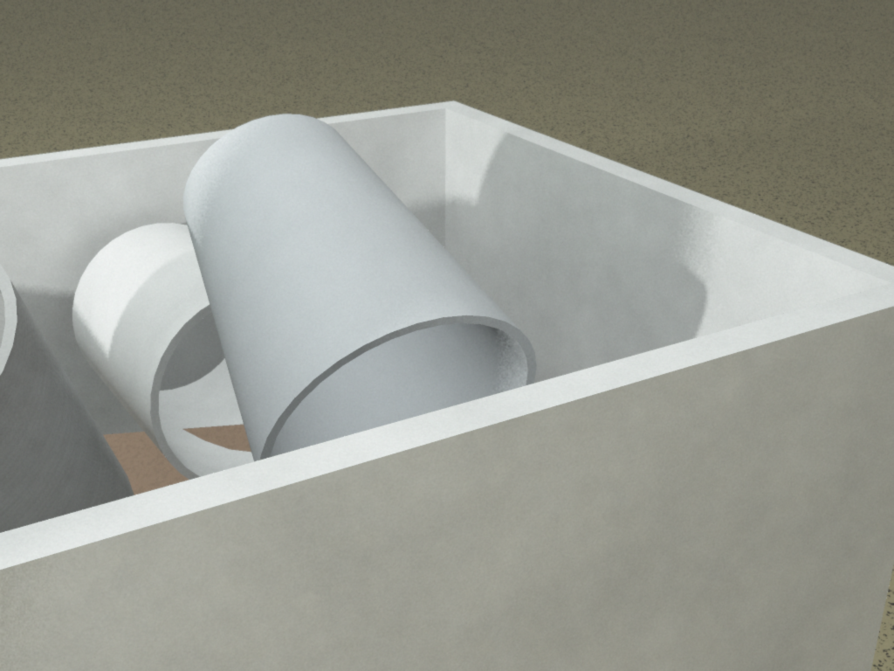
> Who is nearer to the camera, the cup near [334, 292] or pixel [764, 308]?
The cup near [334, 292]
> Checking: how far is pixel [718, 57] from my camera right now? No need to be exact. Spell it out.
Seventy-four inches
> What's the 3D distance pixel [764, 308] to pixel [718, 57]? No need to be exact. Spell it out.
Sixty-three inches
